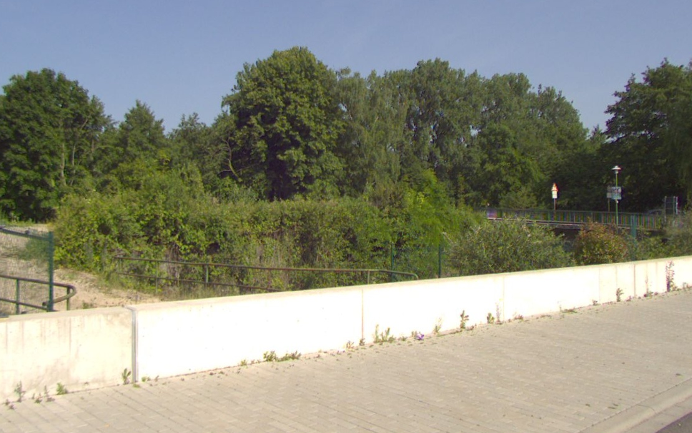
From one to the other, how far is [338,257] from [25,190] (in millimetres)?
42699

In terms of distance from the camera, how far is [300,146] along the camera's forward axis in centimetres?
5918

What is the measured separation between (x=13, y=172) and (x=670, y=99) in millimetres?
54509

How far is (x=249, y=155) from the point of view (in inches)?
2553

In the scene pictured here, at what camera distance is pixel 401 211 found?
32161 millimetres

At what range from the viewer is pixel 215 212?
20.8 meters

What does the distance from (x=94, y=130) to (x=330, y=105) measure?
23811 mm

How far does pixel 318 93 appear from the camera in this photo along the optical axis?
60.2m

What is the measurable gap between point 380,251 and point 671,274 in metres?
16.0

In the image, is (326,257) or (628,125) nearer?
(326,257)

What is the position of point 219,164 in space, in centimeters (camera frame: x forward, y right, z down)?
(6288, -1313, -515)

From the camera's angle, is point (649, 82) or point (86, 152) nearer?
point (86, 152)

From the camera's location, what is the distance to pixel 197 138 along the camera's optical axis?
60.0 m

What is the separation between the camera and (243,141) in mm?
60704

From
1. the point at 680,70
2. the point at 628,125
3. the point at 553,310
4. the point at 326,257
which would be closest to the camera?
the point at 553,310

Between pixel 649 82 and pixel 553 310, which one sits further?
pixel 649 82

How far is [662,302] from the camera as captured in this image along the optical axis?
10576 millimetres

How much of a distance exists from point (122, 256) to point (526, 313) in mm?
10923

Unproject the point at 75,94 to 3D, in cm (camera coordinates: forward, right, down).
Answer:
(5038, -2299, -1000)

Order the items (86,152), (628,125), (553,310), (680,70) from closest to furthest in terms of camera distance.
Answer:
(553,310) → (86,152) → (680,70) → (628,125)

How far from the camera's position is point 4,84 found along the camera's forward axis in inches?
2049

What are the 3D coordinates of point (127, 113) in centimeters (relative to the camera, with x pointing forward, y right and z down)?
(5632, -2058, -930)

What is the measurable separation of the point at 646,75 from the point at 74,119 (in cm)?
5207
